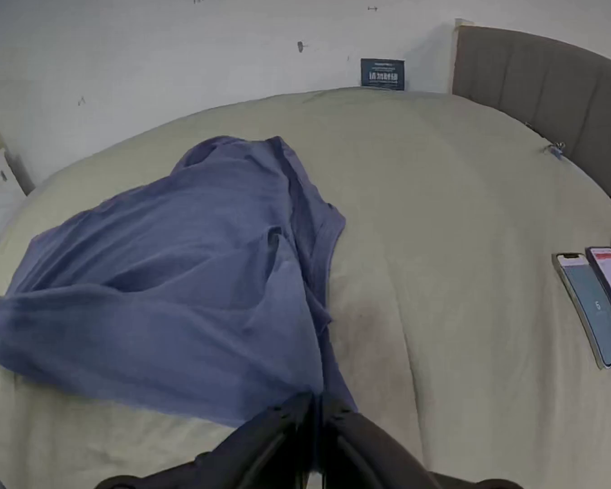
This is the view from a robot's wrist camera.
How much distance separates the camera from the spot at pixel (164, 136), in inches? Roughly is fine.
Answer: 27 in
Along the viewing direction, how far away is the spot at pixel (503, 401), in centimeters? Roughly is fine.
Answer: 12 cm
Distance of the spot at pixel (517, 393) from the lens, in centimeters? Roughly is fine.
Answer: 12 cm
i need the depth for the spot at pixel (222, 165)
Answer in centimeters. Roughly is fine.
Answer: 32 cm
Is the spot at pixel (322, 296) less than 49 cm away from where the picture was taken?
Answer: yes
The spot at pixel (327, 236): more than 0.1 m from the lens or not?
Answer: yes
